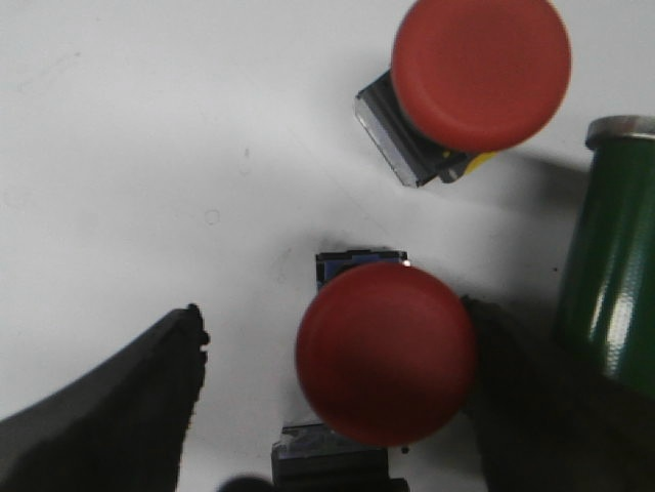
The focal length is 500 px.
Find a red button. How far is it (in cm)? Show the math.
Position in the image: (481, 67)
Opposite edges: (392, 75), (569, 75)
Size in pixels = 569 - 392 = 177 px
Real size ≈ 3.8 cm
Depth = focal length × real size / size in pixels = 500 × 3.8 / 177 = 10.7 cm
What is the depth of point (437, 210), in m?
0.181
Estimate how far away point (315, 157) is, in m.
0.180
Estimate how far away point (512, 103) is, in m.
0.107
